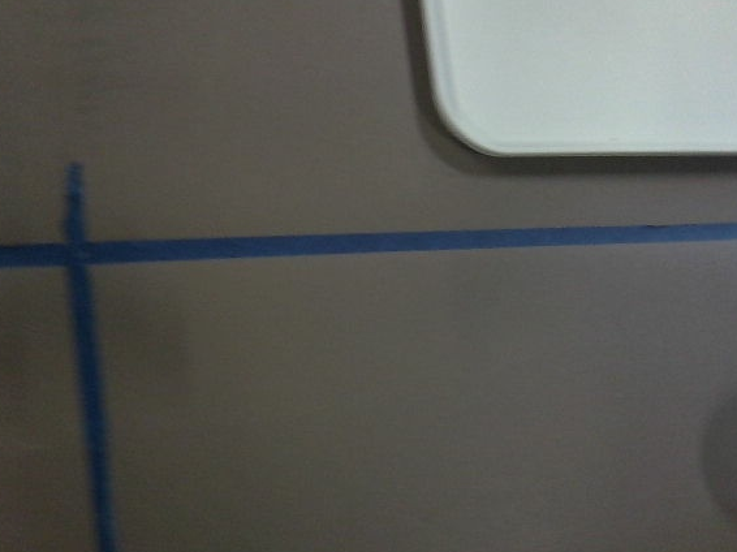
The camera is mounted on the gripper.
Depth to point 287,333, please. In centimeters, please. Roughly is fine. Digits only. 29
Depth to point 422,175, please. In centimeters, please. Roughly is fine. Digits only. 31
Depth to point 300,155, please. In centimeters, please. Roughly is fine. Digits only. 30
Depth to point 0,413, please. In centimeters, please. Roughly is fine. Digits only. 25
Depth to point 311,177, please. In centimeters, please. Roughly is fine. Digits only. 30
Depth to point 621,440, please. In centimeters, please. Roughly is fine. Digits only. 32
